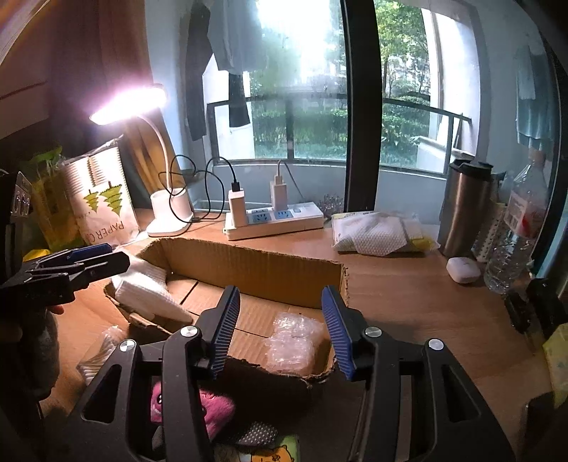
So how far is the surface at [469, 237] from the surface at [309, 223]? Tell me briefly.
Close to 304 mm.
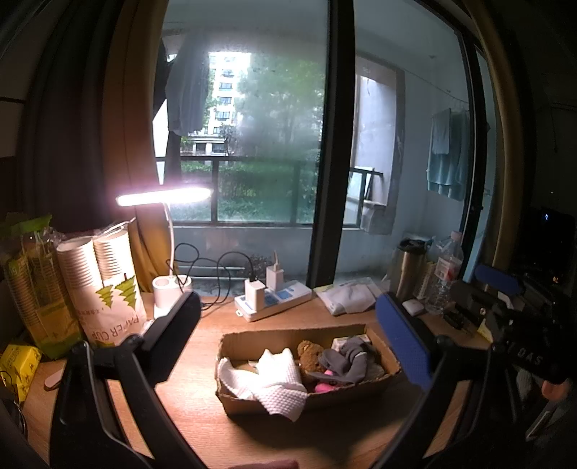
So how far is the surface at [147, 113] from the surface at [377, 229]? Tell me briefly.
Close to 1008 mm.
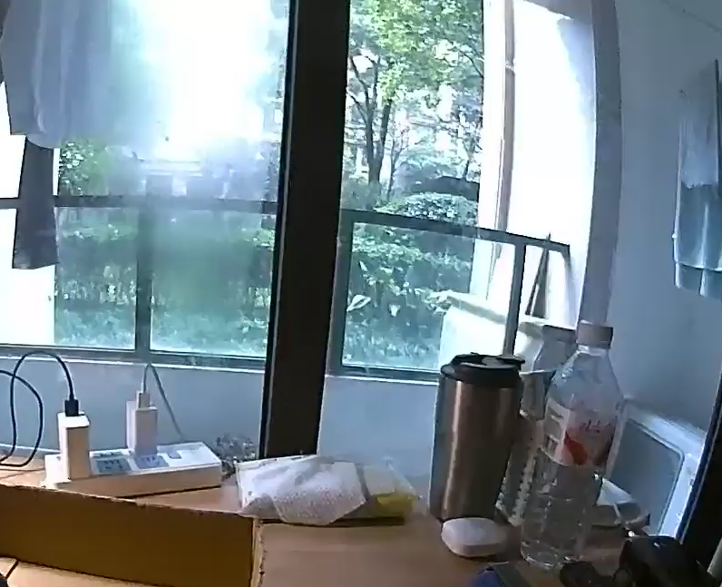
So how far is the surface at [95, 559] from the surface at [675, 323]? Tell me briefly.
Close to 2070 mm.
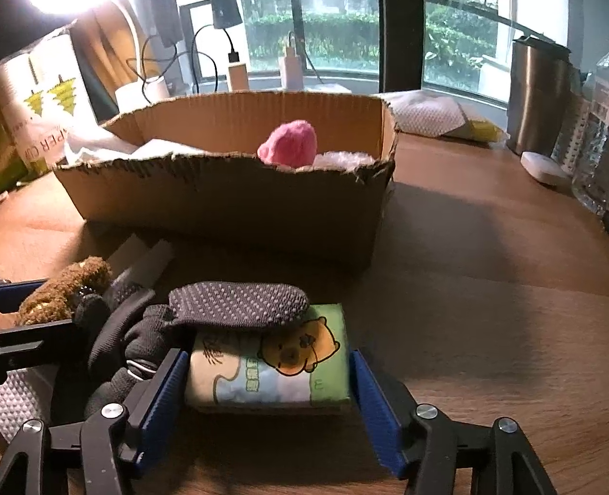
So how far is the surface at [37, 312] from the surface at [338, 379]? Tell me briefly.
Close to 137 mm.
